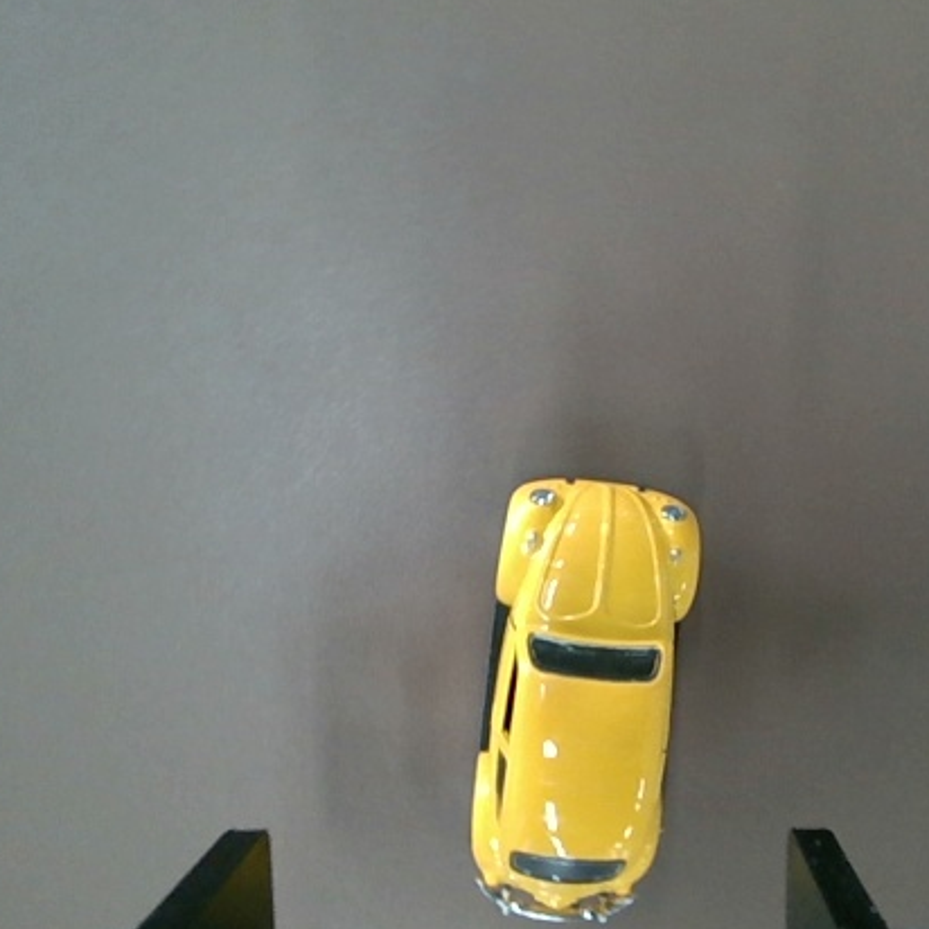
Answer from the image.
Input: You're looking through the wrist camera. How would you move to aim straight at the yellow beetle car at (596,573)?
A. right by 0.01 m / down by 0.05 m
B. right by 0.01 m / up by 0.05 m
Output: B
Input: I'd like the distance from the camera to the yellow beetle car at (596,573).
A. 0.35 m
B. 1.13 m
C. 0.63 m
D. 0.20 m
Output: D
